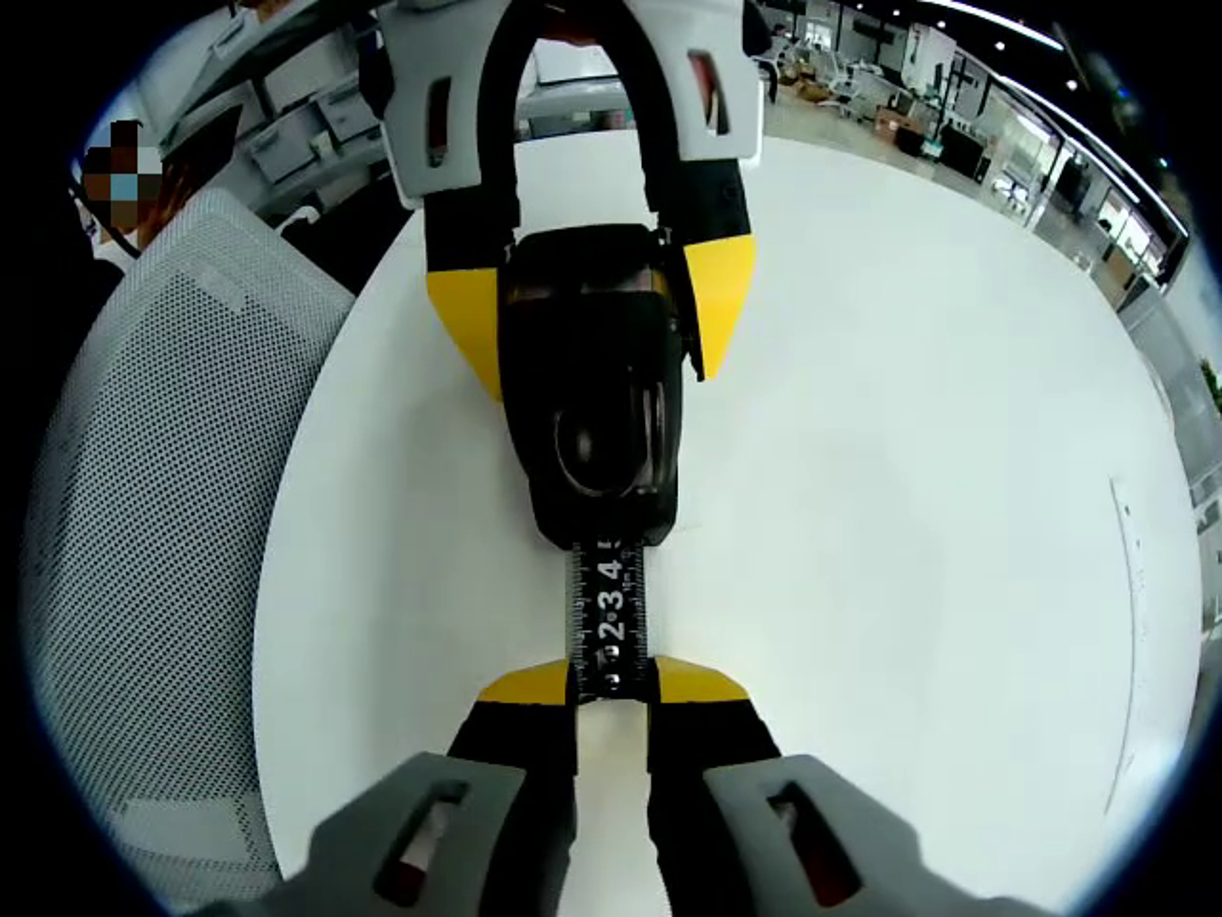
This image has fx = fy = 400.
- open gripper how much for the tape measure near (x=608, y=644)? (Unit: metres) No need to be exact.
= 0.02
